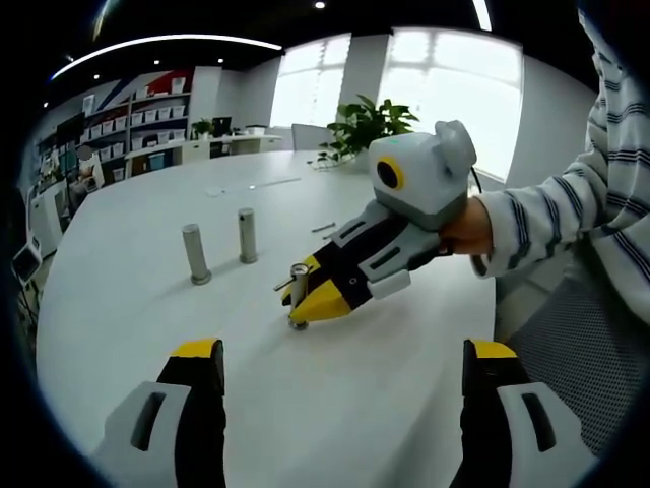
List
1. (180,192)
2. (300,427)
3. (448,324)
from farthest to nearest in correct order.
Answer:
(180,192)
(448,324)
(300,427)

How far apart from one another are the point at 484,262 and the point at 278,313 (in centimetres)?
21.5

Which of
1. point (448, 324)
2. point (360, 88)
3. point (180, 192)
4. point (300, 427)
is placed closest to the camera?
point (300, 427)

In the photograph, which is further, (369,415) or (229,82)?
(229,82)

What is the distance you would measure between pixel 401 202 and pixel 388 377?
0.468ft

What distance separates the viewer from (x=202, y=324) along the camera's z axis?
0.526 feet

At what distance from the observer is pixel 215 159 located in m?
0.845

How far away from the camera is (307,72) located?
2804 mm

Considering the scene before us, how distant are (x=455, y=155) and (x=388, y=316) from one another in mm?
165

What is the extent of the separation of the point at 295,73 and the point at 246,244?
428.0cm

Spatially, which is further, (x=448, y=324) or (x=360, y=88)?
(x=360, y=88)

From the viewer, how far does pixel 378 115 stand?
813 millimetres

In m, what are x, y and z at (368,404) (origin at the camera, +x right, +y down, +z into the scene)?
(0.021, 0.116, 0.129)

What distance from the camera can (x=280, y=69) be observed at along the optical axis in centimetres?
308.3

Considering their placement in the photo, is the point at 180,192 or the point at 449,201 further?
the point at 180,192

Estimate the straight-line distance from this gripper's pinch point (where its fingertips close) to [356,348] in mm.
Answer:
66

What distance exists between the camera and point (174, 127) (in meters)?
3.099

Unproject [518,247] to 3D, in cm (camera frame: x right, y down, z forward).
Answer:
(17.3, -0.1, 15.5)

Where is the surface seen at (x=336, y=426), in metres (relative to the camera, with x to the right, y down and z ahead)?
(-0.002, 0.123, 0.111)

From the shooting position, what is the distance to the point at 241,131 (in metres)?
3.069

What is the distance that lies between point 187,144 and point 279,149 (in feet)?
4.930

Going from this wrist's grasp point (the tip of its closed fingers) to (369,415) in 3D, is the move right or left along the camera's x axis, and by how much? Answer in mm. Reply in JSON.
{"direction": "right", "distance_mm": 18}

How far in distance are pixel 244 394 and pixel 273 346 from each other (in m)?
0.052

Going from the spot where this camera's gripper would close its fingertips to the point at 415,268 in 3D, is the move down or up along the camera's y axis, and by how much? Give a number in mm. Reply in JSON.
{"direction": "up", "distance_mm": 43}

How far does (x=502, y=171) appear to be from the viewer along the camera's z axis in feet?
5.755

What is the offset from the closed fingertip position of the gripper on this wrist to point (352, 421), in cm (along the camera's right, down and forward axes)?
(0.6, 6.3, 0.1)

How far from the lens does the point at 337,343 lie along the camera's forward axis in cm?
17.6
